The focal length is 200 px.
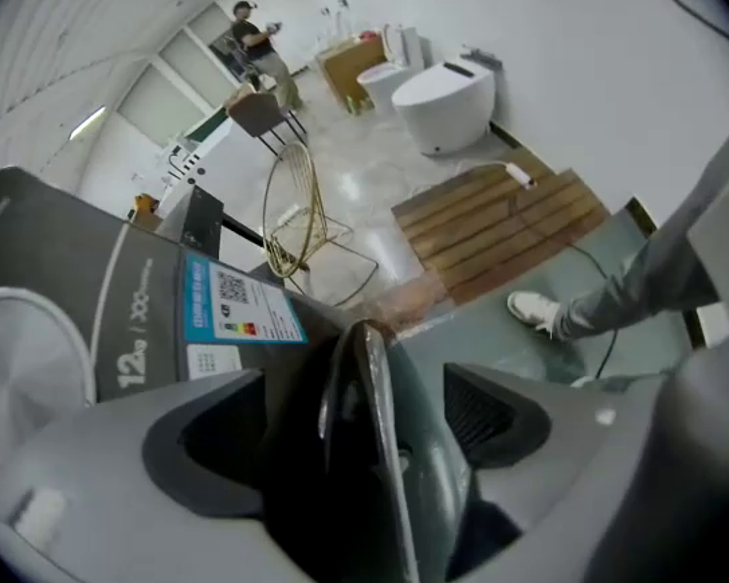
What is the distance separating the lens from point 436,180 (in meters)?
1.170

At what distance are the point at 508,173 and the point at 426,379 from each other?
3.822 feet

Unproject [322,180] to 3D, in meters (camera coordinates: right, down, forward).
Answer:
(-0.346, -0.933, 1.527)

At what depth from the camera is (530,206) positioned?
75.9 centimetres

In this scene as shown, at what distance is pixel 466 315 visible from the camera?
0.684m

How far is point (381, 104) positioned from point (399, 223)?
1.312 m

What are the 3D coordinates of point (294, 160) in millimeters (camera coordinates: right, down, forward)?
(-714, -1347, 1758)

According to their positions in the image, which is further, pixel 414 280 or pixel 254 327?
pixel 414 280

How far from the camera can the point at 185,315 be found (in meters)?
0.091

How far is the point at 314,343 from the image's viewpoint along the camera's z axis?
0.682 ft

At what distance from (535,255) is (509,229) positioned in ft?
0.534

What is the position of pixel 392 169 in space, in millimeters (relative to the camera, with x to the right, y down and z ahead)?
(215, -879, 1311)

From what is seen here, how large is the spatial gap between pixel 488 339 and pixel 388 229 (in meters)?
0.834

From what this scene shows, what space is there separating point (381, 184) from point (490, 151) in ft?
2.673

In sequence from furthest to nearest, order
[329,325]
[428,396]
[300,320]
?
[428,396] → [329,325] → [300,320]

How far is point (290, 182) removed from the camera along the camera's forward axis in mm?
1670

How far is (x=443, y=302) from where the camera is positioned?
28.37 inches

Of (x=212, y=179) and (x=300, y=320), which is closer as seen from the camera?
(x=300, y=320)

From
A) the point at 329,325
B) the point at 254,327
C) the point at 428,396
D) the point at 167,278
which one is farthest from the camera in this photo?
the point at 428,396

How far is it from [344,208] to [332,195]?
20.0 cm

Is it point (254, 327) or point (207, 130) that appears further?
point (207, 130)

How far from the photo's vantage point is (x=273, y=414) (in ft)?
0.383

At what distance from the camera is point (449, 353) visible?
67.3cm
